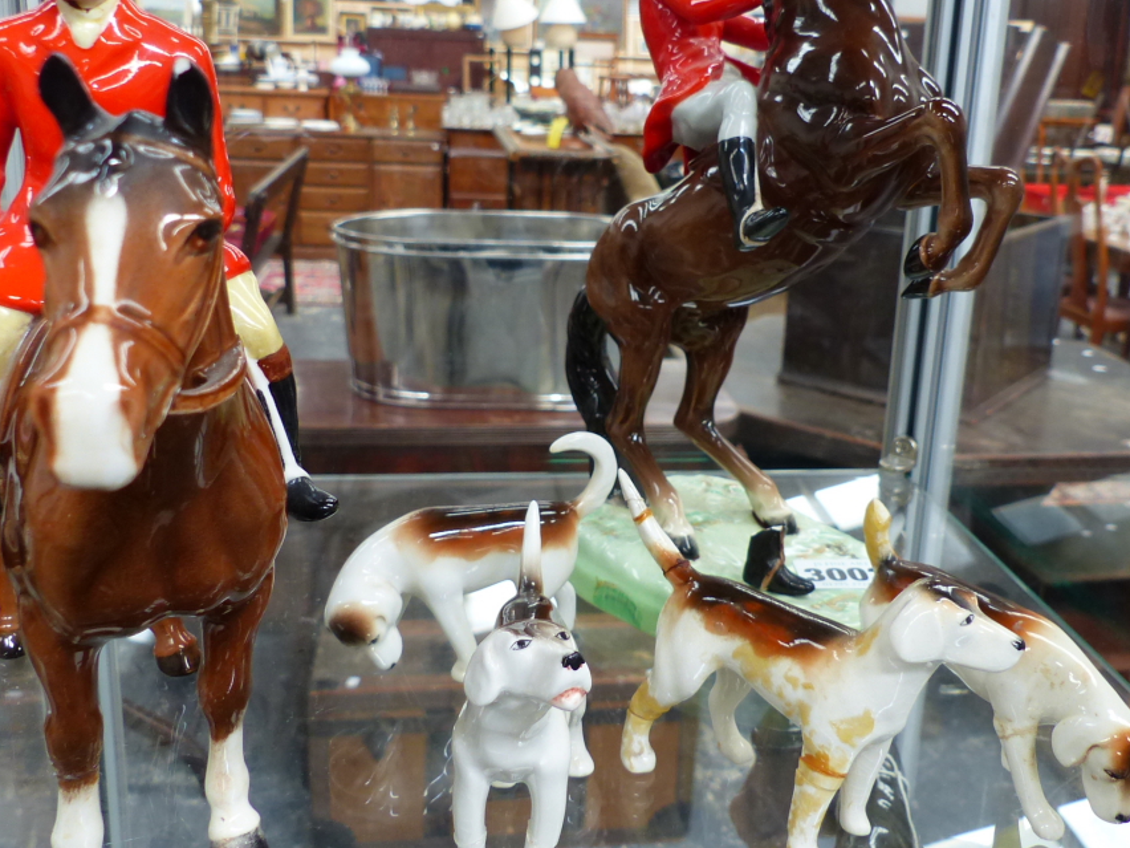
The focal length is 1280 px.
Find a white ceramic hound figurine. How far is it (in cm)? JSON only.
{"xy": [803, 677], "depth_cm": 28.3}
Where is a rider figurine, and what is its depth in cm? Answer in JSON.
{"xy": [0, 234], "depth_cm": 27.8}
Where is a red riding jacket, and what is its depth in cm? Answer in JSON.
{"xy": [23, 108], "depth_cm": 27.7}
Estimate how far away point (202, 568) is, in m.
0.249
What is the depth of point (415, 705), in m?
0.365
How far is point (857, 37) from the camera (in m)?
0.321
